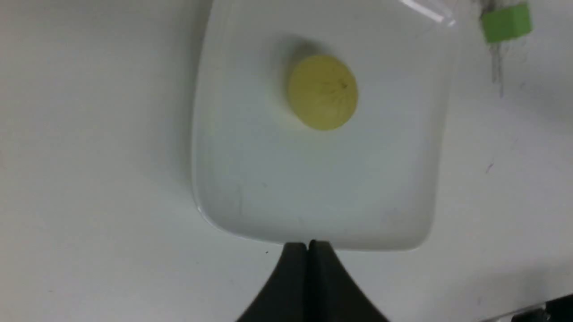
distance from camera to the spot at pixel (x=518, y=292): 50.9 centimetres.
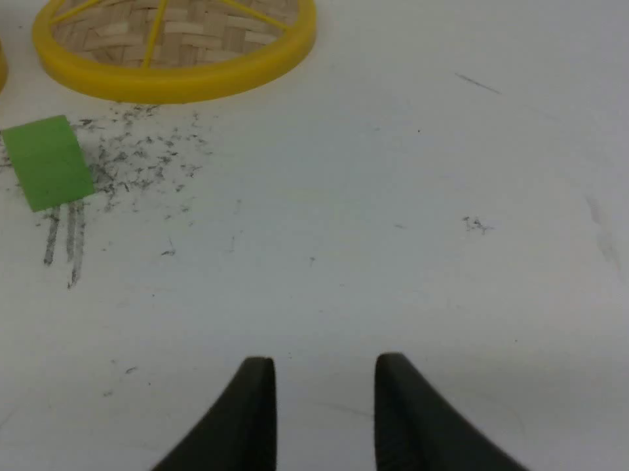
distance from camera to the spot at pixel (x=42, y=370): 25.6 centimetres.
